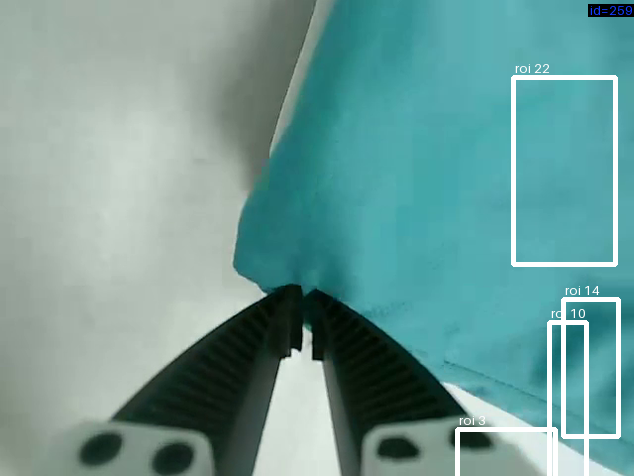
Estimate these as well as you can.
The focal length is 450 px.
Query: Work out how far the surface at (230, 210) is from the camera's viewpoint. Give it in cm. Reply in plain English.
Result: About 20.4 centimeters from the camera.
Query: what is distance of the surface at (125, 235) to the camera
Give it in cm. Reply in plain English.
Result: Its depth is about 20.8 centimeters.
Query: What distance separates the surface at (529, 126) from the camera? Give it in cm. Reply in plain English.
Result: Roughly 17.3 centimeters.
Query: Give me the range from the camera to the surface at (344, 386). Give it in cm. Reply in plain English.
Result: Close to 9.3 centimeters.
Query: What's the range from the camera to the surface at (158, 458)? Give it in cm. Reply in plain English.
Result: 7.0 centimeters, roughly.
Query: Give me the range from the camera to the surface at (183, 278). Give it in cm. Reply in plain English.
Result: 21.5 centimeters, roughly.
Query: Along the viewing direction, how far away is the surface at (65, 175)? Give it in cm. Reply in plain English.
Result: I'd say 20.0 centimeters.
